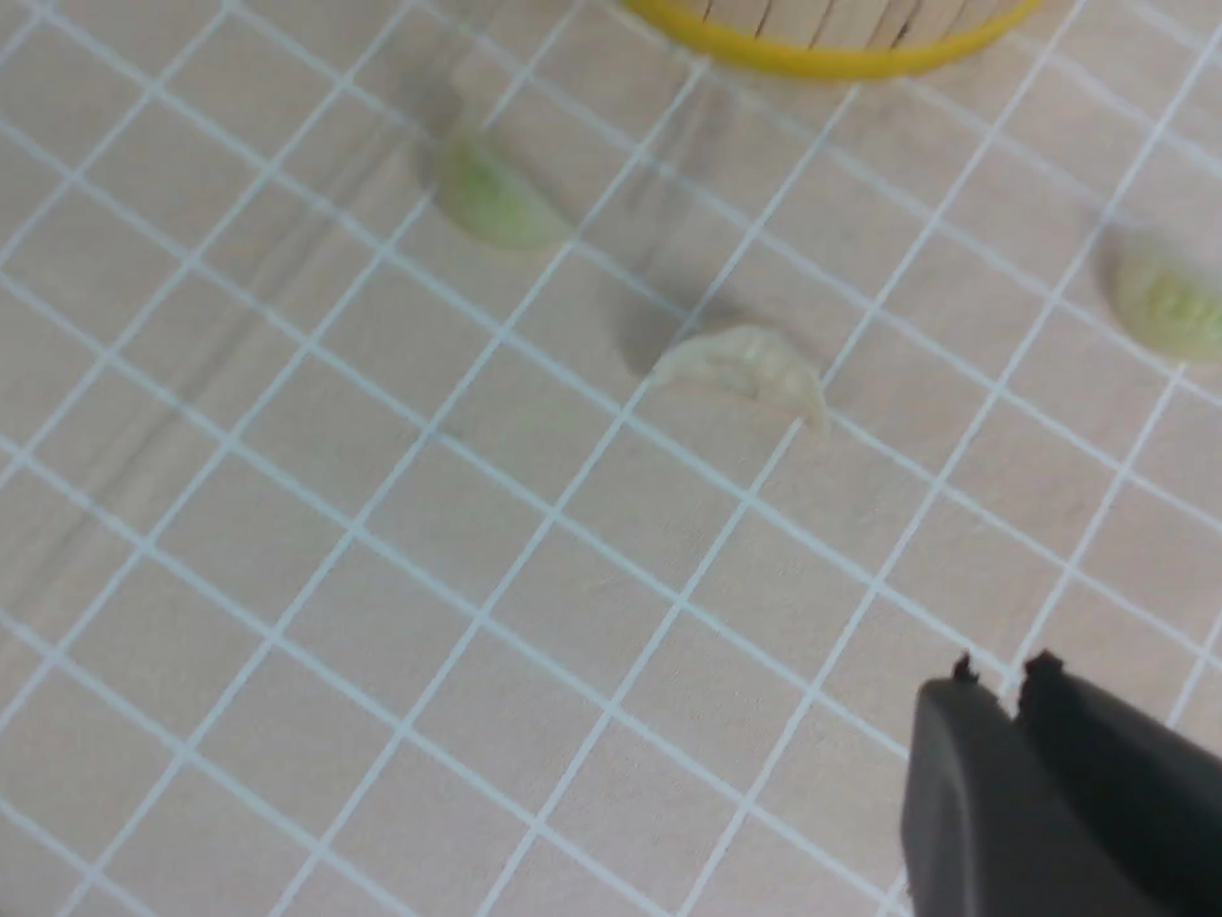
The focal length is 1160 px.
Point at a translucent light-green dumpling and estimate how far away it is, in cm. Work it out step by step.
Position in the image: (492, 200)
Endpoints: (441, 150), (537, 248)
Size in pixels = sqrt((537 - 441)^2 + (248 - 150)^2) = 137 px
True size: about 4.8 cm
Depth = focal length * true size / size in pixels = 1160 * 4.8 / 137 = 40.6 cm
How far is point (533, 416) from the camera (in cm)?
37.8
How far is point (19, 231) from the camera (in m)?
0.385
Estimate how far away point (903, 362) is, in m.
0.391
